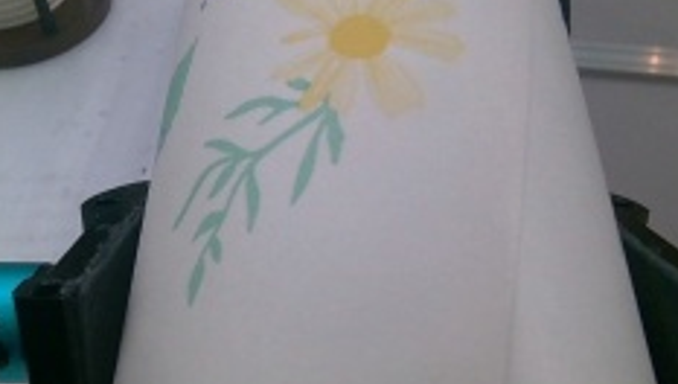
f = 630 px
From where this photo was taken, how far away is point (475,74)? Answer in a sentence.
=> The camera is 8.0 cm from point (475,74).
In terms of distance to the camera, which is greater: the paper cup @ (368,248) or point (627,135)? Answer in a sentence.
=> Point (627,135) is the more distant one.
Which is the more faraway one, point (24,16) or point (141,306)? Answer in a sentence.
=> It would be point (24,16).
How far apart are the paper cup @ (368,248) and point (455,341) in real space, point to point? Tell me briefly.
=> Roughly 1.3 cm.
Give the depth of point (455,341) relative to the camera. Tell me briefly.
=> 6.5 cm.
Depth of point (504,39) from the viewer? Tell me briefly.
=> Around 8.2 cm.
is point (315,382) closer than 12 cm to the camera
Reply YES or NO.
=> YES
